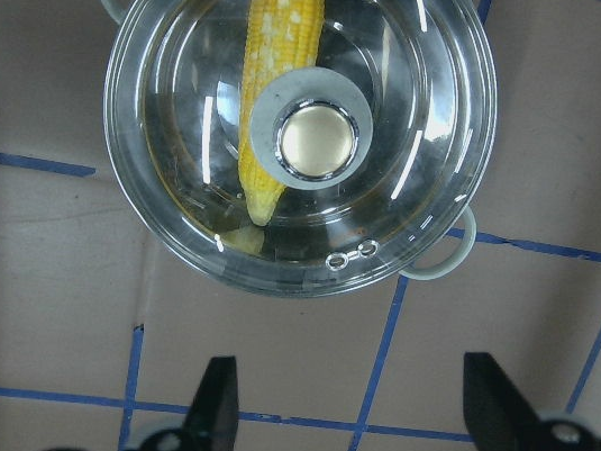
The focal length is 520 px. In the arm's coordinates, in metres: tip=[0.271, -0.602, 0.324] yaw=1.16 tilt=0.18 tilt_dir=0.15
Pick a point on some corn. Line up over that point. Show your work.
Corn: at (289, 0)
Spot straight below the gripper: (290, 169)
Gap right in the picture ≈ -0.004 m
Gap up in the picture ≈ 0.134 m
Picture right, in the arm's axes = (cos(yaw), sin(yaw)) = (cos(1.16), sin(1.16)) = (0.399, 0.917)
Picture up, in the arm's axes = (-sin(yaw), cos(yaw)) = (-0.917, 0.399)
Move = gap right · picture right + gap up · picture up = -0.004 · (0.399, 0.917) + 0.134 · (-0.917, 0.399) = (-0.124, 0.050) m
New position = tip + move = (0.271, -0.602) + (-0.124, 0.050) = (0.147, -0.552) m
Length of the move = √((-0.124)² + 0.050²) = 0.134 m
Lined up before the move (within 0.02 m)? 0.134 ≥ 0.02, so no
